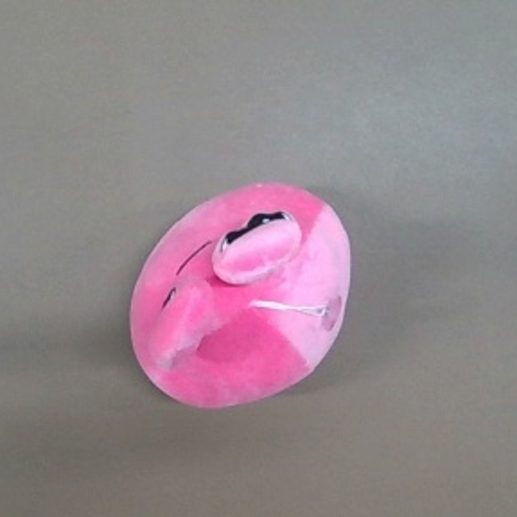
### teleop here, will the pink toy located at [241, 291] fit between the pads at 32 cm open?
yes

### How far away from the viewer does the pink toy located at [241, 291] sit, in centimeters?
Depth: 44.9 cm.

